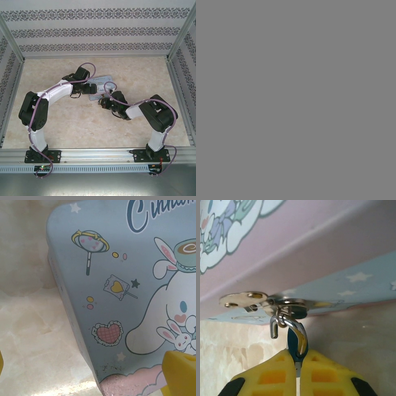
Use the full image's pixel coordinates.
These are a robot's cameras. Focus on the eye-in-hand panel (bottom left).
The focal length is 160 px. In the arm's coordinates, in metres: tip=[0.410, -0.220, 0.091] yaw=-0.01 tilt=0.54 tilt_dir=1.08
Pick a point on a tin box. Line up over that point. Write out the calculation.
Tin box: at (116, 281)
Going straight down, the gripper lands at: (63, 333)
Error right in the picture ≈ 0.021 m
Error up in the picture ≈ 0.045 m
Picture right, in the arm's axes = (cos(yaw), sin(yaw)) = (cos(-0.01), sin(-0.01)) = (1.000, -0.010)
Picture up, in the arm's axes = (-sin(yaw), cos(yaw)) = (0.010, 1.000)
Move = error right × picture right + error up × picture up = 0.021 × (1.000, -0.010) + 0.045 × (0.010, 1.000) = (0.021, 0.045) m
New position = tip + move = (0.410, -0.220) + (0.021, 0.045) = (0.431, -0.175) m
Length of the move = √(0.021² + 0.045²) = 0.050 m
Lined up before moving (within 0.02 m)? 0.050 ≥ 0.02, so no
